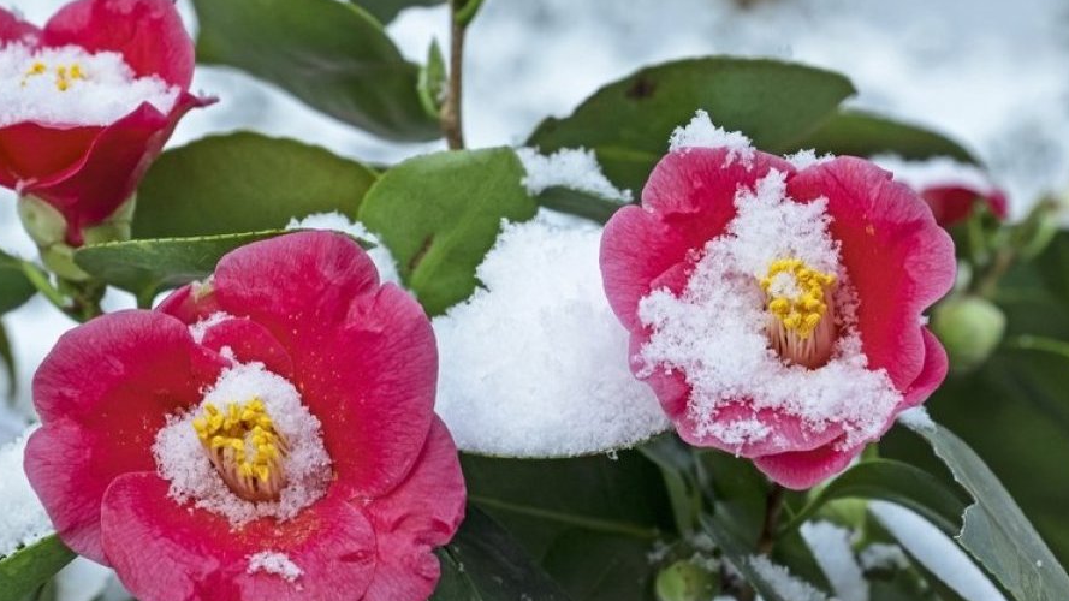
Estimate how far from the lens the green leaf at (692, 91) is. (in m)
Somewhere near 0.501 m.
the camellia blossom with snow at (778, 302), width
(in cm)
Maybe 5.9 cm.
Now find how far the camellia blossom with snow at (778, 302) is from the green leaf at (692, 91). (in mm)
I get 96 mm.
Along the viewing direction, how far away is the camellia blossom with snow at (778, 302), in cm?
Looks like 41.5 cm.
